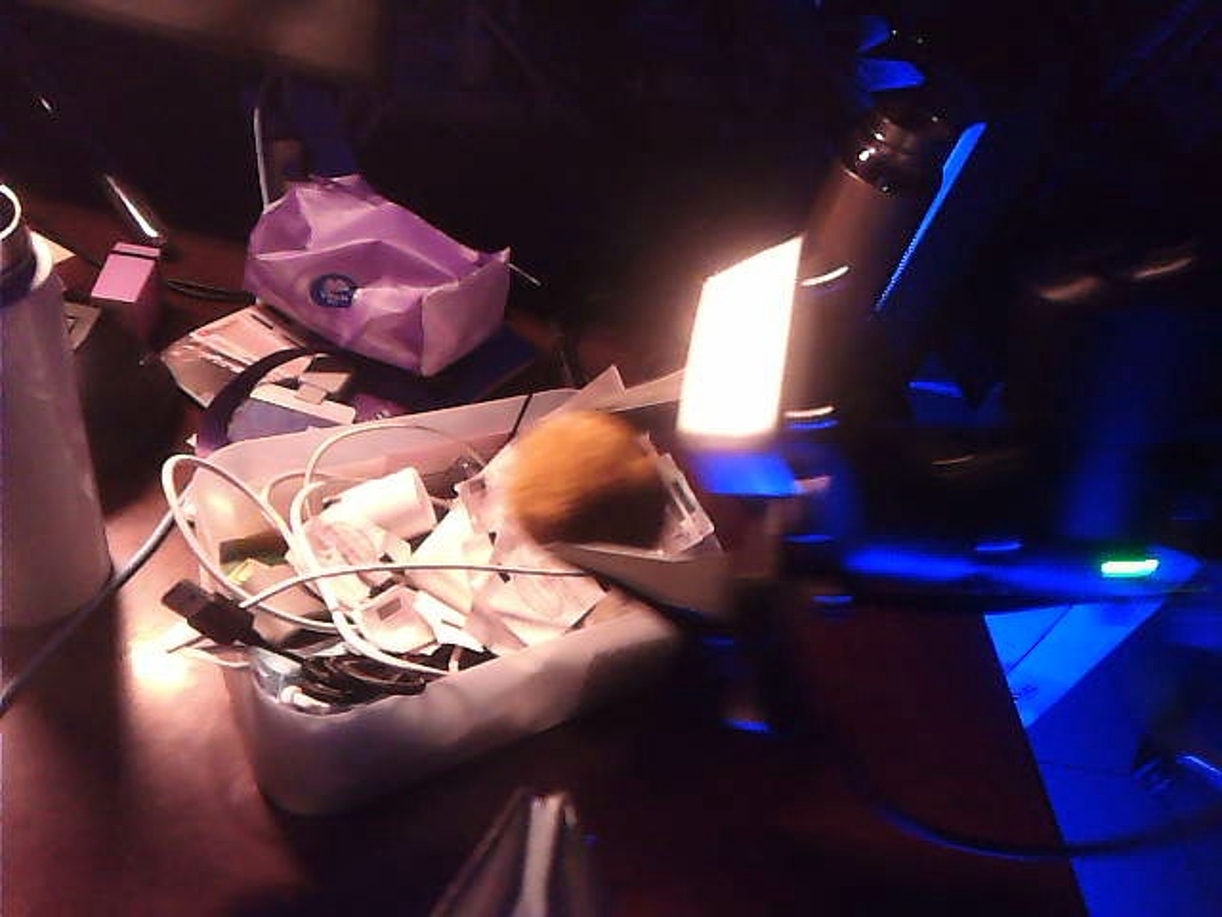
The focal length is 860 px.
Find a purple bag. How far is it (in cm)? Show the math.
Location: (340, 258)
Edges: (341, 347), (409, 210)
Size in pixels = sqrt((409 - 341)^2 + (347 - 210)^2) = 153 px
Physical size ≈ 9.5 cm
Depth = focal length * physical size / size in pixels = 860 * 9.5 / 153 = 53.4 cm
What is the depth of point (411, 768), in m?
0.38
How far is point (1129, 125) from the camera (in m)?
2.20
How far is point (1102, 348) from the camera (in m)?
0.24
